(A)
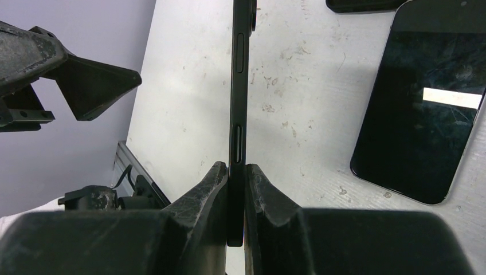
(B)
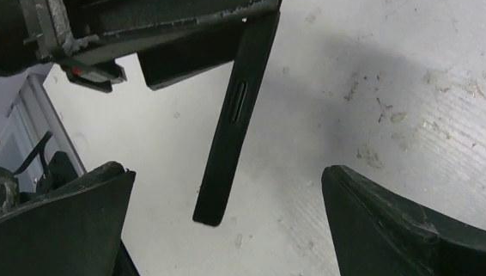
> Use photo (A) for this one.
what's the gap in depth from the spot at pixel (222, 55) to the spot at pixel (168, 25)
Around 157 mm.
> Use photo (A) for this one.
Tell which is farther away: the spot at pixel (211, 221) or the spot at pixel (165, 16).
The spot at pixel (165, 16).
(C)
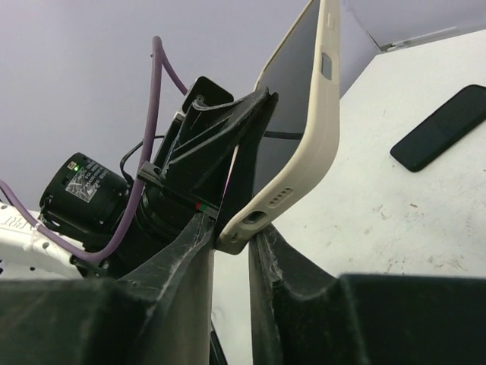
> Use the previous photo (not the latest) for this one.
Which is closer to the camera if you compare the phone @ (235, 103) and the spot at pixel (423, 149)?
The phone @ (235, 103).
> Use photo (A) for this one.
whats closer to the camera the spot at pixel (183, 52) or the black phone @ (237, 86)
The black phone @ (237, 86).
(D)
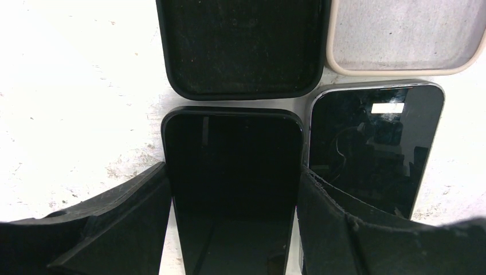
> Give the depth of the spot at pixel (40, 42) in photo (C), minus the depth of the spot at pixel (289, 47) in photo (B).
326 mm.
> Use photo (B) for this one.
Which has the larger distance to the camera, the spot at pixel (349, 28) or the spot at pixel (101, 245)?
The spot at pixel (349, 28).
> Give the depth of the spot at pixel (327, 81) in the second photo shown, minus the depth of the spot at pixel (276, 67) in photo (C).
89 mm.
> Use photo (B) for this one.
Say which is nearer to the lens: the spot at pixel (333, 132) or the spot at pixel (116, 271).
The spot at pixel (333, 132).
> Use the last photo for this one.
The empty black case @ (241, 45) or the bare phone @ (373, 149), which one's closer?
The empty black case.
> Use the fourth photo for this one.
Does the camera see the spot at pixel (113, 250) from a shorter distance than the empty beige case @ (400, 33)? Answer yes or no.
Yes.
